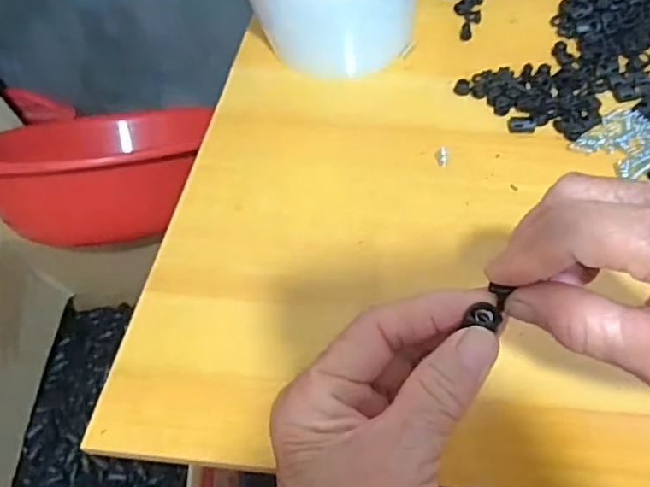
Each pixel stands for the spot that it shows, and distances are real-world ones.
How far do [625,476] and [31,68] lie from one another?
102.7cm

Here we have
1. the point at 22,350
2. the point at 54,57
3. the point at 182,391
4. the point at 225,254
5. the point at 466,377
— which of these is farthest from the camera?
the point at 54,57

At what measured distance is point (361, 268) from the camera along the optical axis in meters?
0.395

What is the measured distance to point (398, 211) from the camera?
41.3 cm

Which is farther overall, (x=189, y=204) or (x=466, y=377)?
(x=189, y=204)

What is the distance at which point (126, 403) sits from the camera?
0.369 metres

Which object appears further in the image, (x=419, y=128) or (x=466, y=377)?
(x=419, y=128)

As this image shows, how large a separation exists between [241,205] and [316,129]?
0.087 m

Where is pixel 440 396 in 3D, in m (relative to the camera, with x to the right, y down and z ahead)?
(0.041, 0.053, 0.210)

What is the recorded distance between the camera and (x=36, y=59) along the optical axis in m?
1.001

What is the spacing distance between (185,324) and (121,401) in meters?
0.052

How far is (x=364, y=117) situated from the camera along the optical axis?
1.531 ft

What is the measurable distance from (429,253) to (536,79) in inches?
7.00

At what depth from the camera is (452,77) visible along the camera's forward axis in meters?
0.469

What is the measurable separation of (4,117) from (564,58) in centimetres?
83.6

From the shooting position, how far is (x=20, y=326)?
0.819 metres

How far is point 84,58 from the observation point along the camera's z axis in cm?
97.7

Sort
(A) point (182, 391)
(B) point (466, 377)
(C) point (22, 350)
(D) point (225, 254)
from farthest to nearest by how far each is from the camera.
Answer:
(C) point (22, 350) → (D) point (225, 254) → (A) point (182, 391) → (B) point (466, 377)

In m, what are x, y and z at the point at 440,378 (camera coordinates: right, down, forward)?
(0.042, 0.047, 0.214)

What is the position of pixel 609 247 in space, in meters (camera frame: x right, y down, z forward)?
(0.093, 0.001, 0.185)

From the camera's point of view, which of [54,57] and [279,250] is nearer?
[279,250]

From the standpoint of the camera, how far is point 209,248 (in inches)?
16.27

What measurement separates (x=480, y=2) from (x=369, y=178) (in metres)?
0.216
